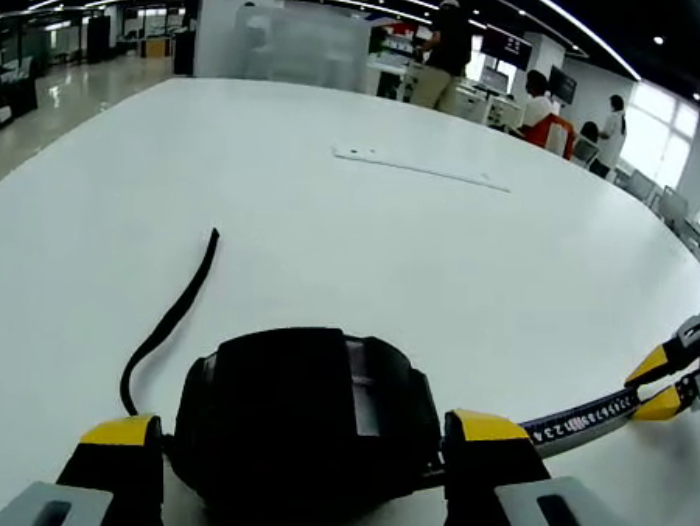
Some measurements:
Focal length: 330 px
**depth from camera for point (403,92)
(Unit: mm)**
~2983 mm

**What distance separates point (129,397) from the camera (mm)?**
~121 mm

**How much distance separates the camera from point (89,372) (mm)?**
~129 mm

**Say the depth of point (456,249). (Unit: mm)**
~302 mm

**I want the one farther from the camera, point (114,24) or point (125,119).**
Point (114,24)

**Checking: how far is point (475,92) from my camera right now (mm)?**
~3312 mm

